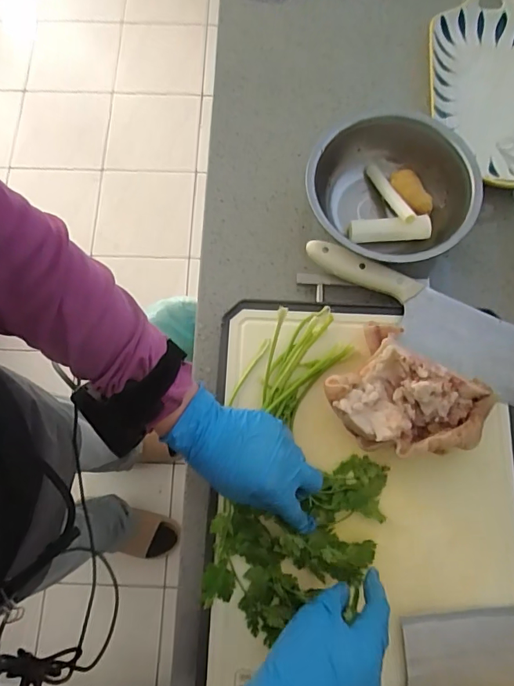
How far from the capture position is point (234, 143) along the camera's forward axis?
0.587 meters

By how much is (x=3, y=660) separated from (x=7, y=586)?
18.9 centimetres

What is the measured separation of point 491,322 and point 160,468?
96.4cm

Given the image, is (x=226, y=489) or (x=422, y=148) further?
(x=422, y=148)

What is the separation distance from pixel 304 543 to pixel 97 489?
0.896 metres

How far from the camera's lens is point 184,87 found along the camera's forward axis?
1.790 meters

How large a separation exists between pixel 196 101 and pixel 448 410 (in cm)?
159.0

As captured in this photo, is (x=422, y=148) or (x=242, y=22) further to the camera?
(x=242, y=22)

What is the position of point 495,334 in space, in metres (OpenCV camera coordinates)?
(0.254, -0.009, 0.481)

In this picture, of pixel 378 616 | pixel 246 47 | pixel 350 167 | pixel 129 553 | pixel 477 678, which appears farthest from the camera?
pixel 129 553

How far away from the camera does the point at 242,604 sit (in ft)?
1.386

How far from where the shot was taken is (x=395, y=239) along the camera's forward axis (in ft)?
1.709

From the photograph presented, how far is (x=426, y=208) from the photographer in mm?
528

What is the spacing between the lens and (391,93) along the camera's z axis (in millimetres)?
608

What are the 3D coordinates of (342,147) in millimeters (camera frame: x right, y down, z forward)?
(99, -227, 525)

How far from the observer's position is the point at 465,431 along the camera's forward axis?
40.8 cm

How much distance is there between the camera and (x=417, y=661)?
402mm

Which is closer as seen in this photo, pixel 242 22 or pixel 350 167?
pixel 350 167

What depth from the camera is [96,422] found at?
390 millimetres

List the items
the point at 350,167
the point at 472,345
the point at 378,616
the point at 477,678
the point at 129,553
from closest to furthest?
the point at 378,616
the point at 477,678
the point at 472,345
the point at 350,167
the point at 129,553

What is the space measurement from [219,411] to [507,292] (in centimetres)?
37.2

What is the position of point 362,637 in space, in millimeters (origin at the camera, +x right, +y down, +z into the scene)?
(77, 213, 327)

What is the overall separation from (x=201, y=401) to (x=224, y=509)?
0.371 feet
